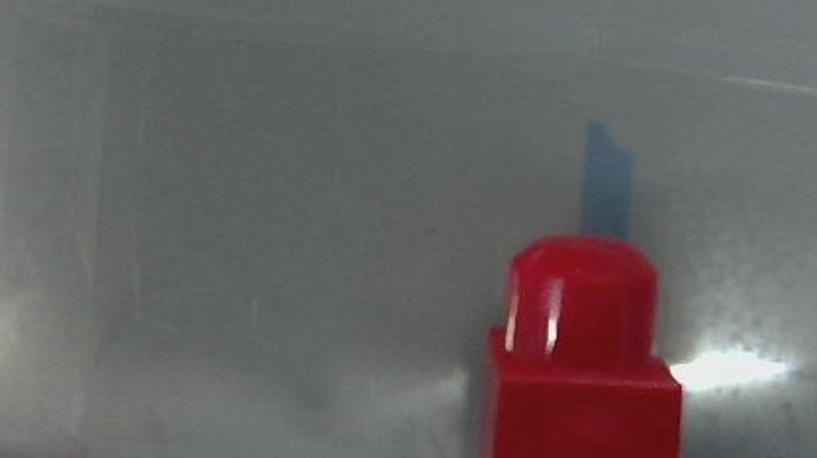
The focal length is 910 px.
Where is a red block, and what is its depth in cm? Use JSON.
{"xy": [584, 410], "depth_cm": 14.9}
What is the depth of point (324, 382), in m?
0.182
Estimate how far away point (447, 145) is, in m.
0.180
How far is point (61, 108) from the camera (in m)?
0.173
